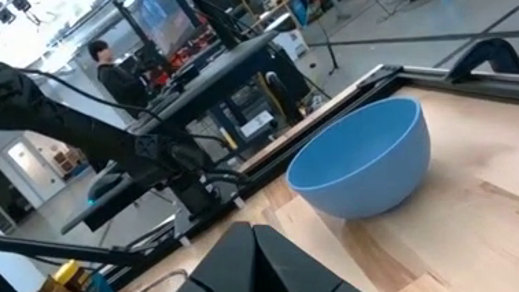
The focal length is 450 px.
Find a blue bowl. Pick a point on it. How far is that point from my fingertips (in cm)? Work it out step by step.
Where the fingertips would meet: at (254, 242), depth ≈ 10.9 cm
Blue bowl: at (350, 152), depth ≈ 51.4 cm
Ahead = object depth - fingertip depth = 51.4 - 10.9 = 40.5 cm
Right of the fingertips ≈ 15.0 cm
Down from the fingertips ≈ -3.4 cm
Total distance = sqrt(ahead^2 + right^2 + down^2) = sqrt(40.5^2 + 15.0^2 + (-3.4)^2) = 43.3 cm
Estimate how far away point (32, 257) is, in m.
0.727
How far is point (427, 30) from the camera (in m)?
3.698
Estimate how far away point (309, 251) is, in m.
0.473
